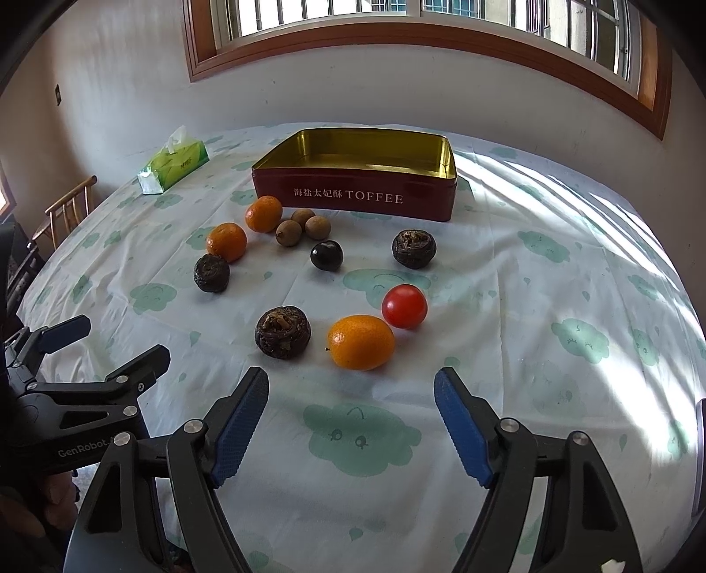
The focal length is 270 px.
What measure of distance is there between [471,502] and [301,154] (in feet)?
1.581

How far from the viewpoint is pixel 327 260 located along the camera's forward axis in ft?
0.721

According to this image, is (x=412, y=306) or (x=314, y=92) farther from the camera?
(x=314, y=92)

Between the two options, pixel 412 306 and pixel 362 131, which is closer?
pixel 412 306

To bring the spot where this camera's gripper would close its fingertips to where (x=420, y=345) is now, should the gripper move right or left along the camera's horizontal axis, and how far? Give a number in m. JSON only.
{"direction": "right", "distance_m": 0.046}

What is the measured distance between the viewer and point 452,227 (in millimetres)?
267

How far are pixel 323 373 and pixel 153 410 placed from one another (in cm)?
13.5

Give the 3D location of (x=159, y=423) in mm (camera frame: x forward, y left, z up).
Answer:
(143, 137, -90)

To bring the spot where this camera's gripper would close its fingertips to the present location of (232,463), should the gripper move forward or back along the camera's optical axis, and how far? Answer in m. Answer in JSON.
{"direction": "back", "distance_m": 0.061}

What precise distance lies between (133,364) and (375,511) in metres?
0.153

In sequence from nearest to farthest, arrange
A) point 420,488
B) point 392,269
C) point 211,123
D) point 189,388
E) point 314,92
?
point 420,488 → point 189,388 → point 392,269 → point 314,92 → point 211,123

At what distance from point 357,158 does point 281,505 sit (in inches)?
17.33

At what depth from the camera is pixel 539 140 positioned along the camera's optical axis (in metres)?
0.494

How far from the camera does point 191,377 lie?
0.551ft

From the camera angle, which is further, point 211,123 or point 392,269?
point 211,123

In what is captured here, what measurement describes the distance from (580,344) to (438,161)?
1.056 ft

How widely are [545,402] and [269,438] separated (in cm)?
18.4

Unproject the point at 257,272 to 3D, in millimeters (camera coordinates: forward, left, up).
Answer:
(235, 85, 24)

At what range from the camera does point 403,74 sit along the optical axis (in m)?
0.507

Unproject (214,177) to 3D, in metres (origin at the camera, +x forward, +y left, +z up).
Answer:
(0.400, 0.242, 0.214)

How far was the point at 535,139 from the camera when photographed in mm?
499

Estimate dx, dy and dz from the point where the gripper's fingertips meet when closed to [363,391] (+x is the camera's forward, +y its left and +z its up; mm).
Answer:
(33, -6, -21)

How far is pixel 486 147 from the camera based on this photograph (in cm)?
44.4

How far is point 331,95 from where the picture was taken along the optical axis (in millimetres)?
606

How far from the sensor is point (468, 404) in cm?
8.2

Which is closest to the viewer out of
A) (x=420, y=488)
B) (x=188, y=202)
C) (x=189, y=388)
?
(x=420, y=488)

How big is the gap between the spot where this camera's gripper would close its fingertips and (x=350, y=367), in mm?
31
